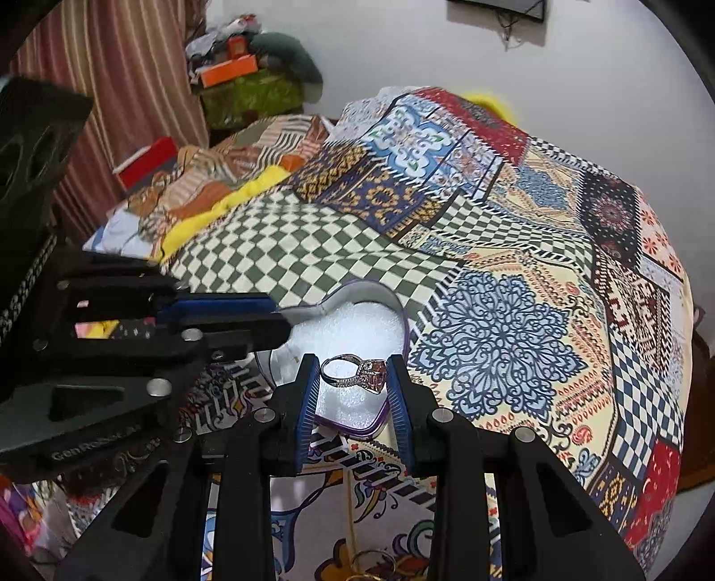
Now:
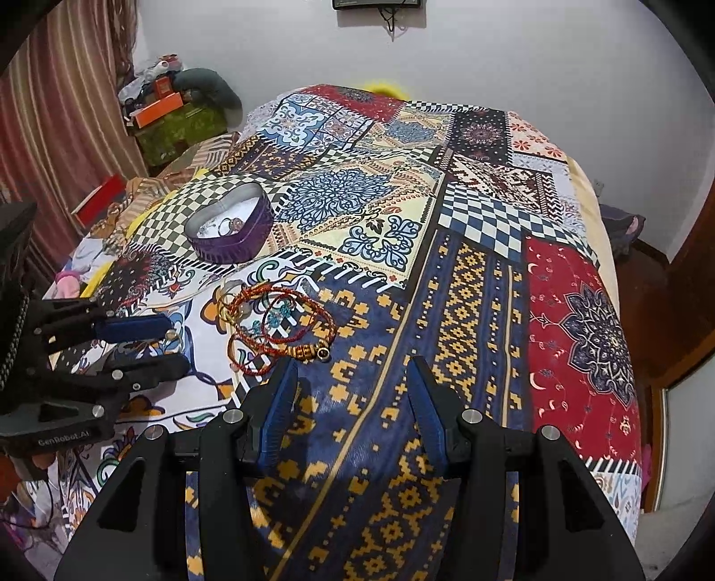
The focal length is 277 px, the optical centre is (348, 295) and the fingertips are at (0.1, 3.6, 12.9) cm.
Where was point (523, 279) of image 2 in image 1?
[637, 504]
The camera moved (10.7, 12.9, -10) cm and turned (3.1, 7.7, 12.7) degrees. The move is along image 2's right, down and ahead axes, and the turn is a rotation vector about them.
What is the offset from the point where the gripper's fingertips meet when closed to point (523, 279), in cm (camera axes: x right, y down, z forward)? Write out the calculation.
In image 1: (637, 504)
Lens distortion: too large to triangulate
Depth by eye ≈ 19.1 cm
Right of the camera ≈ 14.2 cm
Down from the camera ≈ -1.3 cm
From the fingertips = (right, down, depth) - fingertips = (14.2, -1.3, 19.1) - (0.1, 3.6, 12.9) = (14.1, -4.9, 6.2) cm
Between the fingers? no
